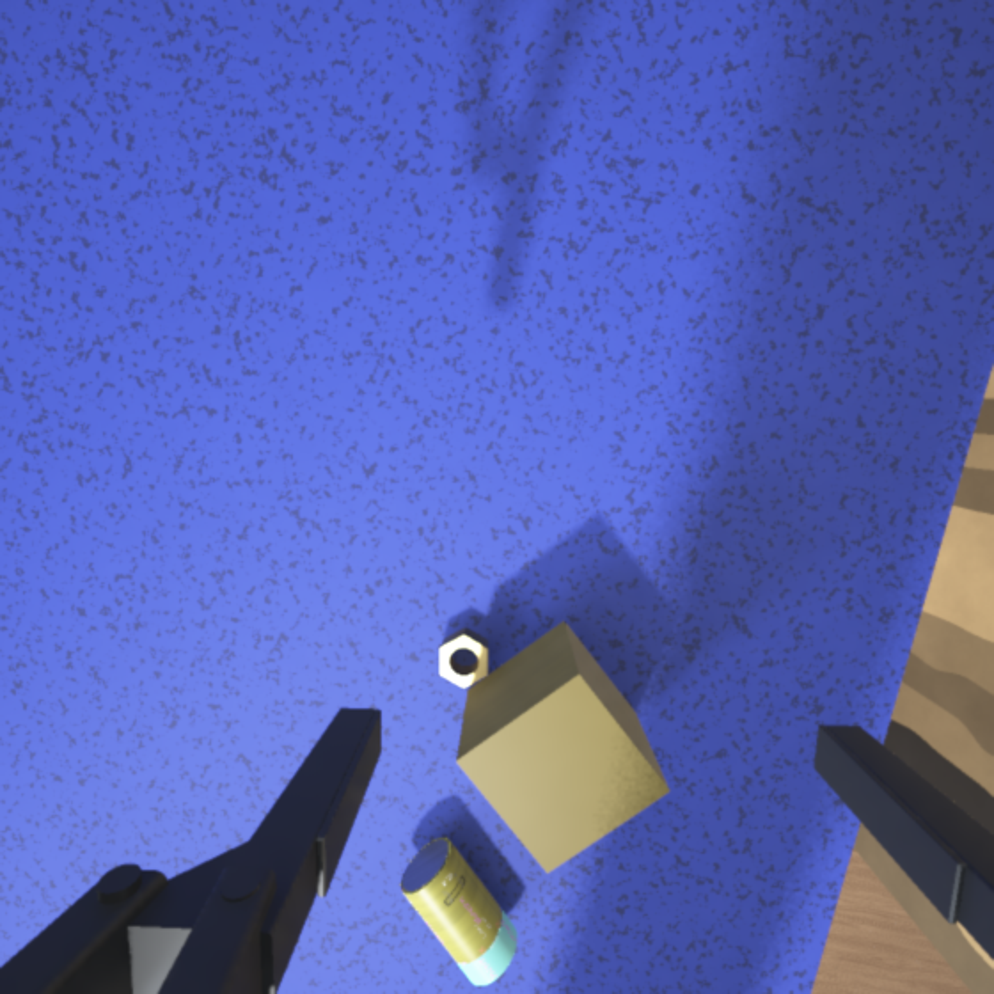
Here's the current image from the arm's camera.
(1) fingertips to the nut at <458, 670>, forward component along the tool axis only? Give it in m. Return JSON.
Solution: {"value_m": 0.111}
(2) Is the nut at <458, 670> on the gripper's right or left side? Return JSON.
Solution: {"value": "left"}
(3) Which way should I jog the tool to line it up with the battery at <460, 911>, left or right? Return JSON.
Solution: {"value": "left"}
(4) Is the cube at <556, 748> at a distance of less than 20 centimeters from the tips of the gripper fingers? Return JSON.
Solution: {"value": true}
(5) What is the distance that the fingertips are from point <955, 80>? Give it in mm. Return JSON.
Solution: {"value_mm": 267}
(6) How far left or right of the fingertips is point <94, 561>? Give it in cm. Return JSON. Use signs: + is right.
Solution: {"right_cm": -19.4}
